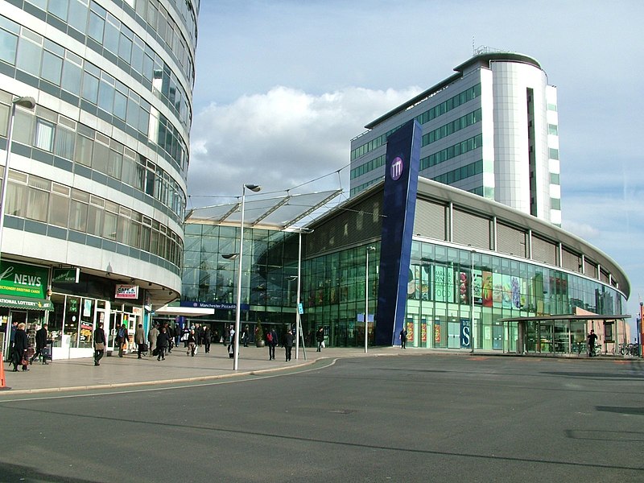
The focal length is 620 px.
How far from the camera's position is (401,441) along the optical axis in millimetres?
9195

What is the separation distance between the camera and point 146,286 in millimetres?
36250

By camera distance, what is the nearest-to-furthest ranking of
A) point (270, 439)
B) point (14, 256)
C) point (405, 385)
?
point (270, 439), point (405, 385), point (14, 256)

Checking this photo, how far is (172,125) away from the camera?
35344mm

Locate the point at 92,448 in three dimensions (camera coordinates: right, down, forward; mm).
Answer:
(-3074, 2772, 8320)

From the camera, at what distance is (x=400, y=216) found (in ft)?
165

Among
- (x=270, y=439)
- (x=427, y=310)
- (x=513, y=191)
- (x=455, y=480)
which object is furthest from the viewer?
(x=513, y=191)

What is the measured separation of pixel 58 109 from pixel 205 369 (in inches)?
489

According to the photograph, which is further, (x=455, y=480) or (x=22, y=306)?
(x=22, y=306)

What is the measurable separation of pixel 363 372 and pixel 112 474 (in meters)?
18.4

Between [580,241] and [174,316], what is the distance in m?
46.6

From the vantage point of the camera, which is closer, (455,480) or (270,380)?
(455,480)

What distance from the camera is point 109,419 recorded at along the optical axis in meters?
11.2

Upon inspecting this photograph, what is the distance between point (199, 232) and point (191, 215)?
436 centimetres

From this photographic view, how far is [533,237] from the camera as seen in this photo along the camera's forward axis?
219ft

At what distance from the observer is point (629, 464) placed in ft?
25.1

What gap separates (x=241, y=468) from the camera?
7312mm

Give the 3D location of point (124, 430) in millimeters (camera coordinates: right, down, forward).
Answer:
(-3142, 3001, 9891)

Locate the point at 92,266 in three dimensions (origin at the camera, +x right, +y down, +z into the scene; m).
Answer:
(-10.18, 1.13, 27.66)

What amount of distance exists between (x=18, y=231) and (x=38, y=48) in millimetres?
7421

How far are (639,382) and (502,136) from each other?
59.1 metres

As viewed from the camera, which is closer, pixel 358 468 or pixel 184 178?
pixel 358 468

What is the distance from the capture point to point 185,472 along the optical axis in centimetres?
705
